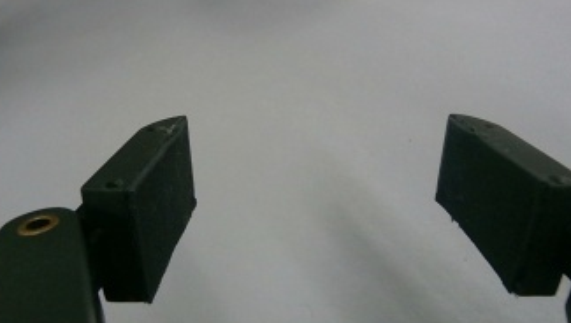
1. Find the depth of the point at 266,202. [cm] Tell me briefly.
The point at 266,202 sits 17.7 centimetres from the camera.
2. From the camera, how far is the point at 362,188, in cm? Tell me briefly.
The point at 362,188 sits 16.9 centimetres from the camera.
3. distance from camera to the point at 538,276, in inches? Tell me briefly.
The depth of the point at 538,276 is 3.0 inches.
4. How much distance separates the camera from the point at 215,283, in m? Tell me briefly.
The distance between the lens and the point at 215,283 is 0.160 metres.
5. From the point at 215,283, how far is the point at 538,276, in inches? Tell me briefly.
As the crow flies, the point at 215,283 to the point at 538,276 is 4.7 inches.
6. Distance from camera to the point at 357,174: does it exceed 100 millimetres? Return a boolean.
true
